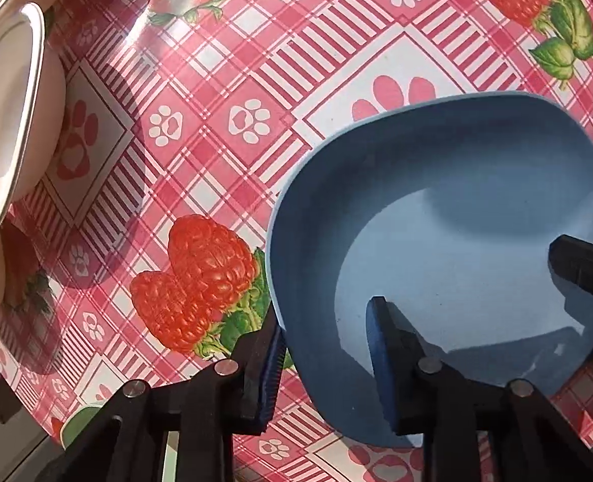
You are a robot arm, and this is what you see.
In the real scene, the surface at (416,196) and the surface at (436,292) are separated by 43 mm, point to point.
Along the camera's viewing axis, the surface at (436,292) is 124 mm out.
Measured from the camera, the farther of the surface at (413,386) and the surface at (416,196) is the surface at (416,196).
Looking at the surface at (298,397) and the surface at (240,117), the camera sits closer to the surface at (240,117).
From where the picture was taken, the surface at (237,107) is about 134 mm away.
In camera coordinates, the surface at (440,224) has a depth of 121 mm.
